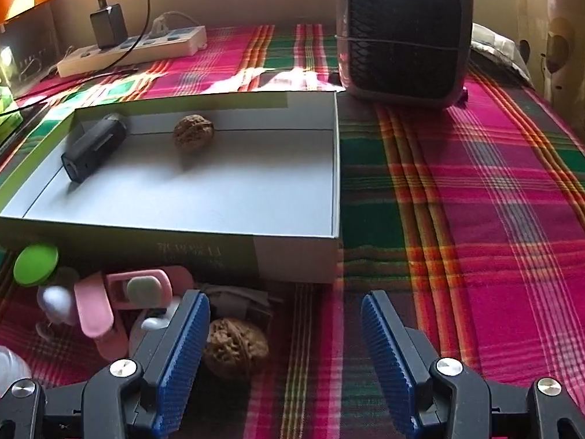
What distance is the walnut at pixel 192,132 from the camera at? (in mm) roughly 250mm
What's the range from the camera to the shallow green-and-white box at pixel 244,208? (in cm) roughly 22.0cm
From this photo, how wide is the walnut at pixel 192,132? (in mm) roughly 31mm
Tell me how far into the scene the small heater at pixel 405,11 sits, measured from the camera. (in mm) roughly 239mm
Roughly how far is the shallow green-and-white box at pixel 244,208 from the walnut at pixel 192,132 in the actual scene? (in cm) roughly 7.6cm
